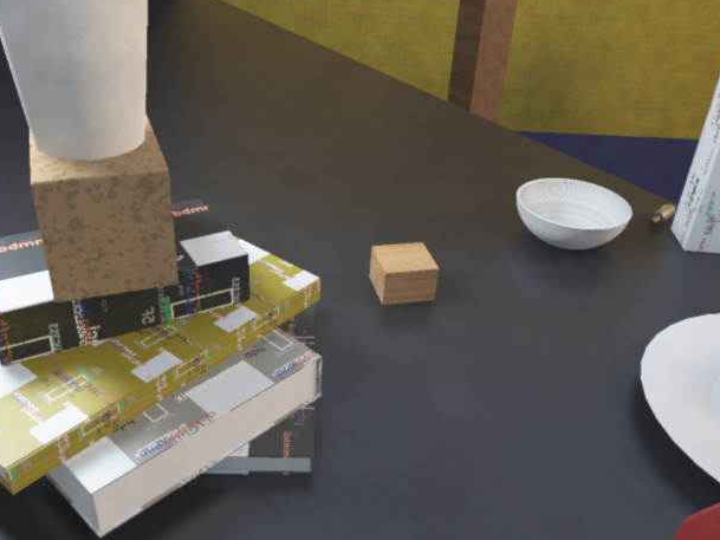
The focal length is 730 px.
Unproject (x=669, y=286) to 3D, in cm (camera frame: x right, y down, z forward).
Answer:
(24.6, 1.3, 58.9)

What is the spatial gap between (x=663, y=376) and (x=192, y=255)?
30.4 cm

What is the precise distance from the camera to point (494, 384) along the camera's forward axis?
0.474 m

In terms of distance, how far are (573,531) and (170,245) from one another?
0.253 meters

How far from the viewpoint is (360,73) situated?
1020 mm

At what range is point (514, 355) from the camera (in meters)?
0.502

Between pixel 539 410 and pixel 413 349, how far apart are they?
0.093 metres

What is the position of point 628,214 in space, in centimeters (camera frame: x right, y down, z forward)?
(22.4, -4.6, 61.7)

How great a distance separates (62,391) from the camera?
356 millimetres

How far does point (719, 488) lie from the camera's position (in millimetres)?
411

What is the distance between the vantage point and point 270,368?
0.405 meters

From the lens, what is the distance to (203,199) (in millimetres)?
671

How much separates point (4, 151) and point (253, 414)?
49.7 cm

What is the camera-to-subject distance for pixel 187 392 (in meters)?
0.384

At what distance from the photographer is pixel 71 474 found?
34.2 cm

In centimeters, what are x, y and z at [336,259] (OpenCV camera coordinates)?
(-1.9, -0.9, 59.4)

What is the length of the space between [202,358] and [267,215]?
0.905 feet

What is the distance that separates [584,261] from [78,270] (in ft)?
1.362
